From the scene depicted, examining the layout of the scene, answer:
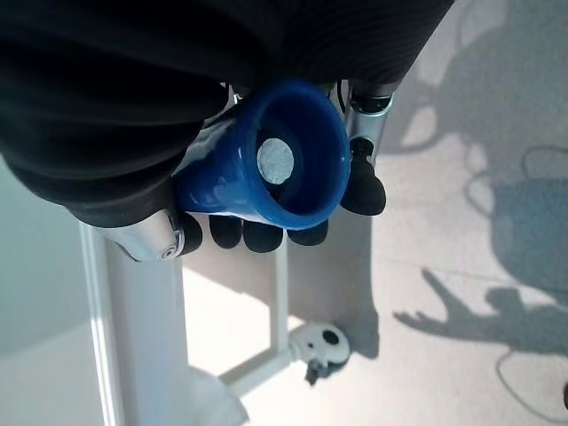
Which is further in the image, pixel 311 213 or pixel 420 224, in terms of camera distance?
pixel 420 224

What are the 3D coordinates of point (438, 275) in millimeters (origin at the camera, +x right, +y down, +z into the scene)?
(310, 93, 514)

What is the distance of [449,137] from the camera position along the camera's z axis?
0.479 meters

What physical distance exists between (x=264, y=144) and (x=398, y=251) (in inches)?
21.89

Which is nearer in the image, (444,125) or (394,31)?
(394,31)

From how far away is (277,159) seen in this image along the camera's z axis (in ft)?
0.251

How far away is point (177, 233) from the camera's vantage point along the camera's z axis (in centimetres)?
9.8

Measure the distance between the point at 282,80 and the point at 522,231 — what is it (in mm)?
514

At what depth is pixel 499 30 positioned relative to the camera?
421mm

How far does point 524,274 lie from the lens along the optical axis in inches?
16.66

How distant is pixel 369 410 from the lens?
662mm

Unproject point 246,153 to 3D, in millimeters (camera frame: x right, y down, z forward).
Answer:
(-5, -16, 64)

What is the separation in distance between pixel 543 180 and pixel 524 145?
5.7cm

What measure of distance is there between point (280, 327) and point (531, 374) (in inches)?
16.81

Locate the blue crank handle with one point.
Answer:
(266, 169)

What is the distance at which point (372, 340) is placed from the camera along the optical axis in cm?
63.2

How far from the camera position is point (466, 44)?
0.454m

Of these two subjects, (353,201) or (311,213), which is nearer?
(311,213)
